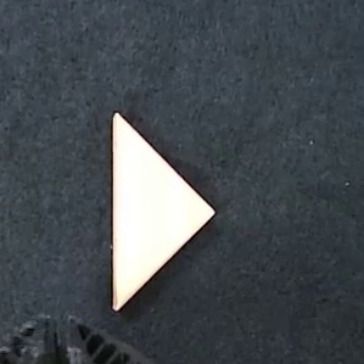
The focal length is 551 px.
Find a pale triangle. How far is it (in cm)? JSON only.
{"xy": [151, 207], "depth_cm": 14.0}
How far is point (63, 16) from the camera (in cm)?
14.5
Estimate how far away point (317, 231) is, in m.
0.149
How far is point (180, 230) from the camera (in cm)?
14.0
